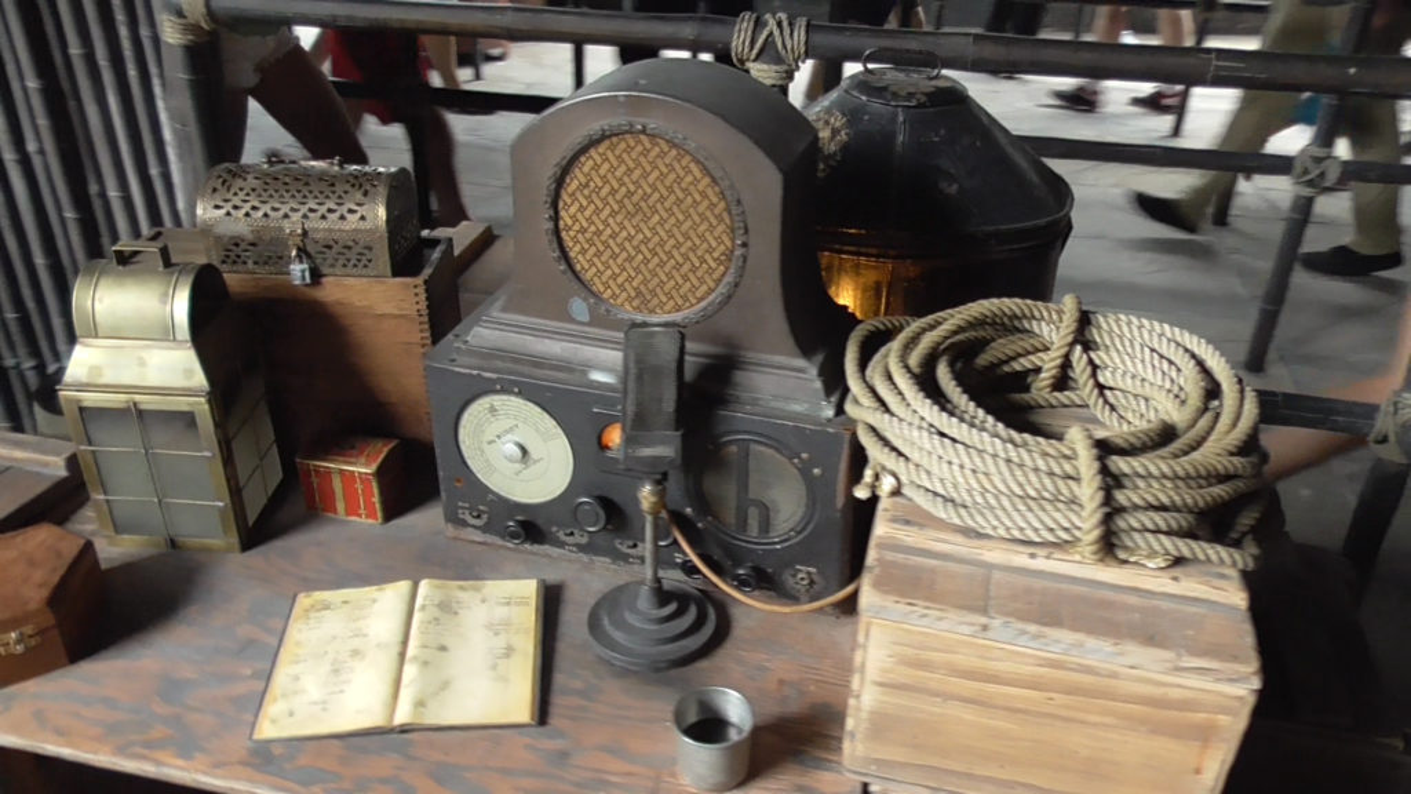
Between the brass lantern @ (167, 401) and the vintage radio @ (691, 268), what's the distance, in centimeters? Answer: around 56cm
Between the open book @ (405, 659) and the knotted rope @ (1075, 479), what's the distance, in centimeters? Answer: around 69cm
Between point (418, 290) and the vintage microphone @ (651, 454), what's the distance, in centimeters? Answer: around 37cm
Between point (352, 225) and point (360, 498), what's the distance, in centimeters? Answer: around 32cm
